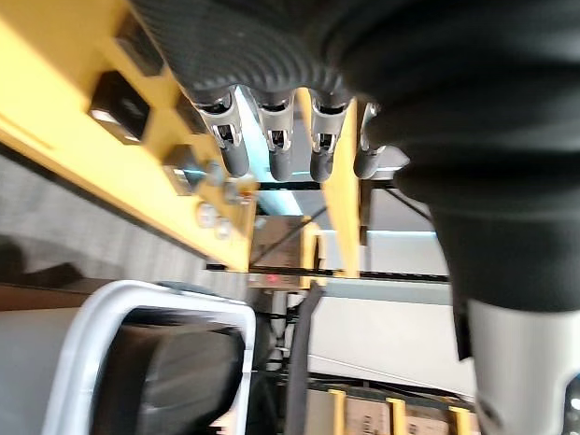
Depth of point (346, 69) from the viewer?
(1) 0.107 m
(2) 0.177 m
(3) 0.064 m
3
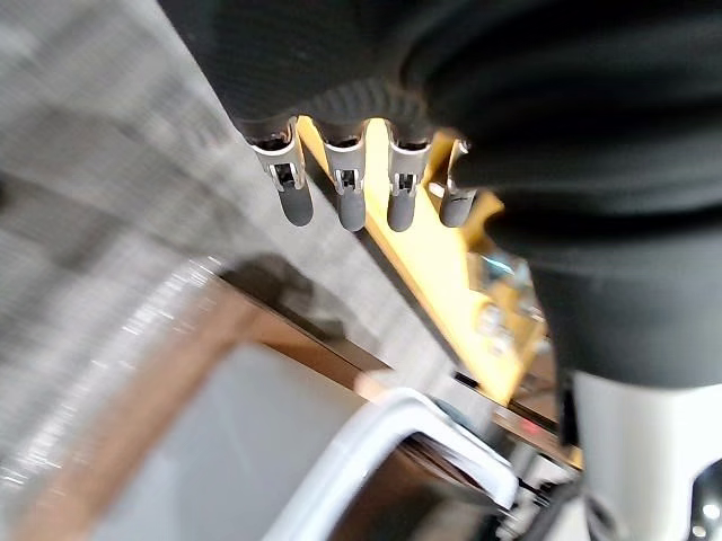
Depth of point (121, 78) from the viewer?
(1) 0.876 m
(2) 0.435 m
2
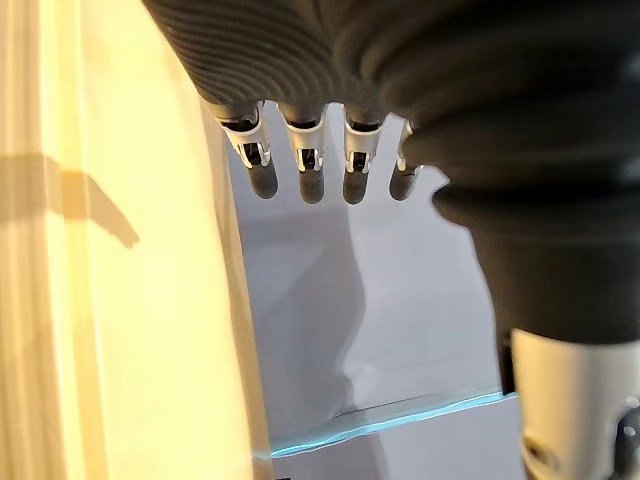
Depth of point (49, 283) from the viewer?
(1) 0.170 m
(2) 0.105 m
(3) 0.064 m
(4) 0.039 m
2
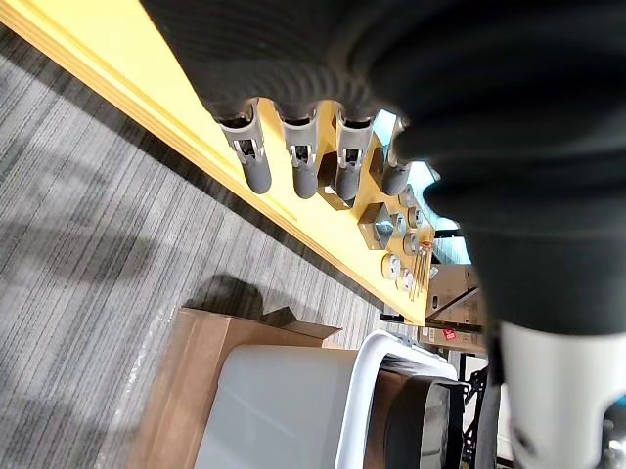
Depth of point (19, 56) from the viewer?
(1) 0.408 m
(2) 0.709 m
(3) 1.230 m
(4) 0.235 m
1
